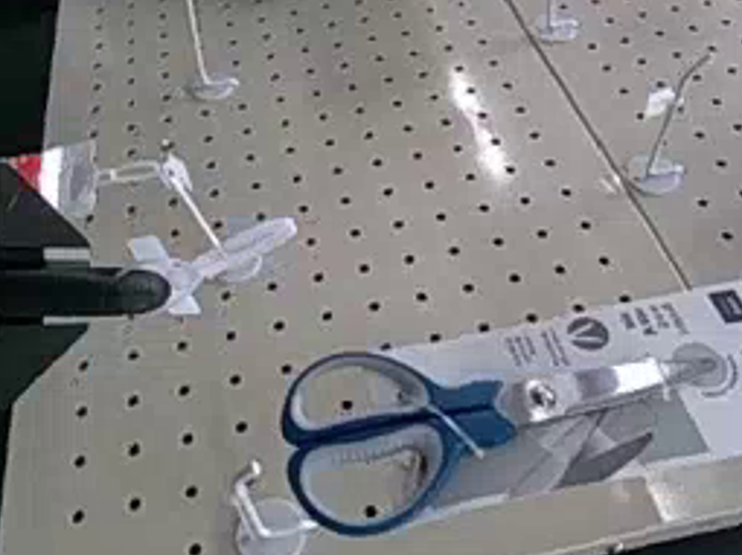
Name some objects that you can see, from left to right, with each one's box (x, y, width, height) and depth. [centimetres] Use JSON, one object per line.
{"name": "clear plastic package", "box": [6, 139, 90, 82], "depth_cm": 33.1}
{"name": "blue handled scissors", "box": [282, 352, 434, 186], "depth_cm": 24.0}
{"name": "white plastic hook", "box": [626, 49, 87, 146], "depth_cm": 42.2}

